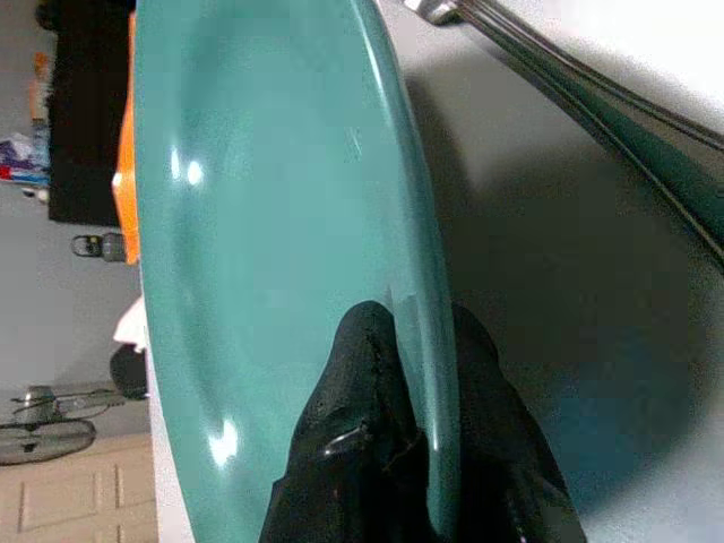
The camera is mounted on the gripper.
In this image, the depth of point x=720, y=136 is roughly 3 in.
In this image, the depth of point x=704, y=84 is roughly 3 in.
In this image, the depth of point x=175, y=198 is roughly 8 in.
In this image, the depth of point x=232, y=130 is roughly 6 in.
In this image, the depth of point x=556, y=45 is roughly 4 in.
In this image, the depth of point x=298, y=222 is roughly 5 in.
